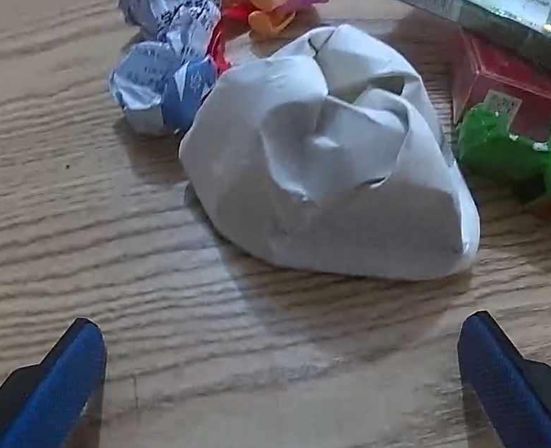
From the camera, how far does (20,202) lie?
141 mm

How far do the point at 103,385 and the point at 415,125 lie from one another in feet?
0.352

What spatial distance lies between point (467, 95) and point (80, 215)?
0.452ft

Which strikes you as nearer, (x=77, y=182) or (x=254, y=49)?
(x=77, y=182)

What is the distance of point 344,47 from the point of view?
4.27 inches

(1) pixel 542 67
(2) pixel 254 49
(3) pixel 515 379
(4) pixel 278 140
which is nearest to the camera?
(3) pixel 515 379

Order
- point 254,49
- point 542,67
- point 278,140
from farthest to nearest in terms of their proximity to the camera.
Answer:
point 254,49, point 542,67, point 278,140

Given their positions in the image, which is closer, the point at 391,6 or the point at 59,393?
the point at 59,393

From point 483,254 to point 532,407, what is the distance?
0.217ft

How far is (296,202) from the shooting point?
104 mm

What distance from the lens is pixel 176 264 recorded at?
13.0 centimetres

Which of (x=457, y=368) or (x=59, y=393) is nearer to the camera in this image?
(x=59, y=393)

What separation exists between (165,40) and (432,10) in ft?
0.336

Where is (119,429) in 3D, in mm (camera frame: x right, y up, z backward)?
(-43, -57, -106)

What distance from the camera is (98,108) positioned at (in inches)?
6.38

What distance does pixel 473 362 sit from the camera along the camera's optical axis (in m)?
0.103

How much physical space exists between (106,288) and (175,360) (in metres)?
0.031

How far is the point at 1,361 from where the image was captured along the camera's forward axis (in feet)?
0.372

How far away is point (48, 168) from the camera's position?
149mm

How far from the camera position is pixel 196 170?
12.3 centimetres

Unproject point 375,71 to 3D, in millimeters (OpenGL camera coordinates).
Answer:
(26, 39, -105)

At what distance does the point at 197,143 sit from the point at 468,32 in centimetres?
10.9

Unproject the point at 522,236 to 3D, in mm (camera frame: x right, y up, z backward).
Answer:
(84, -5, -131)
